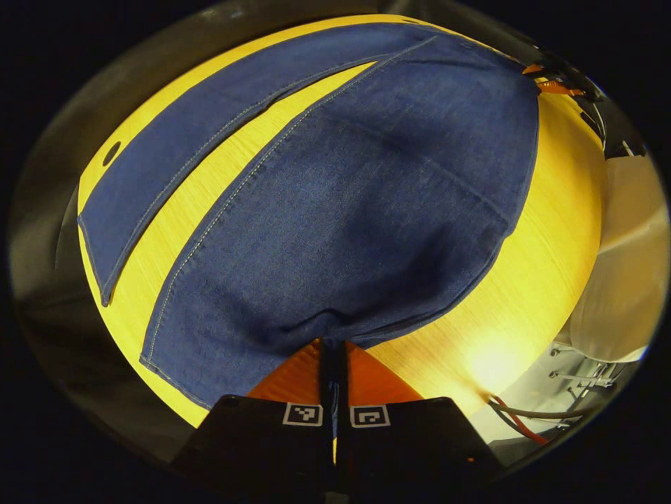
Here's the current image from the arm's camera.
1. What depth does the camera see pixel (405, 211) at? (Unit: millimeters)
123 millimeters.
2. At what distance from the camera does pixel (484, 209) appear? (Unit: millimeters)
116 millimeters.
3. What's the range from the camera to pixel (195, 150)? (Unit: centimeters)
15.0 centimeters.
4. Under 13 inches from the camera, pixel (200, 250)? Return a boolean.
True
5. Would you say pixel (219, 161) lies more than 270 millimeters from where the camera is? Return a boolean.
False
